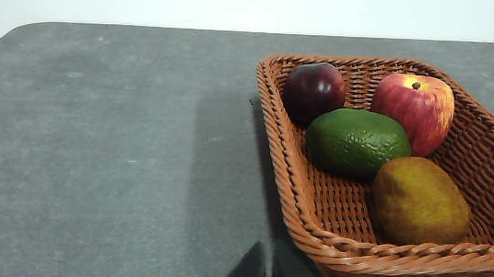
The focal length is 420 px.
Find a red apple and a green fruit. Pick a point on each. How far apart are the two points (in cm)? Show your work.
Red apple: at (419, 101), depth ≈ 34.8 cm
Green fruit: at (349, 143), depth ≈ 32.6 cm
Difference in the image plane ≈ 7.1 cm
Depth difference = 34.8 - 32.6 = 2.2 cm
Total distance = √(difference in the image plane² + depth difference²) = √(7.1² + 2.2²) = 7.4 cm
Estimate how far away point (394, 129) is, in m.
0.330
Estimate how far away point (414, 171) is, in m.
0.285
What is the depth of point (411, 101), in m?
0.350
